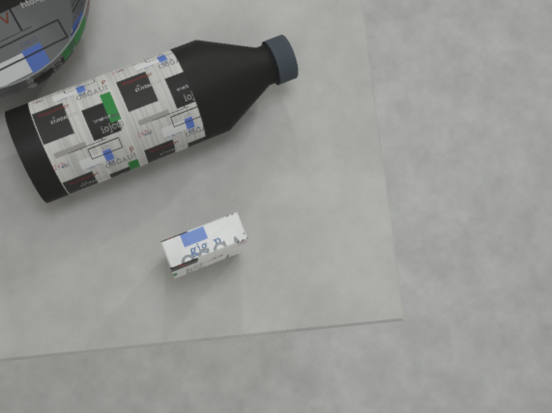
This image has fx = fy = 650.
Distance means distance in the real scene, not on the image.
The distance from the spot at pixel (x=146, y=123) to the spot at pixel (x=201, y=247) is 85 millimetres.
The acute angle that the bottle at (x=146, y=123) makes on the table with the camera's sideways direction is 24 deg.
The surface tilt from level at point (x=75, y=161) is 43 deg.
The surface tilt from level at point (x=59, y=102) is 31 deg.
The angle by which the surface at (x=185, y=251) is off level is 0 deg.
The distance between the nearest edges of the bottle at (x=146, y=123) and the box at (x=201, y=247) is 56 millimetres.
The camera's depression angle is 77 deg.
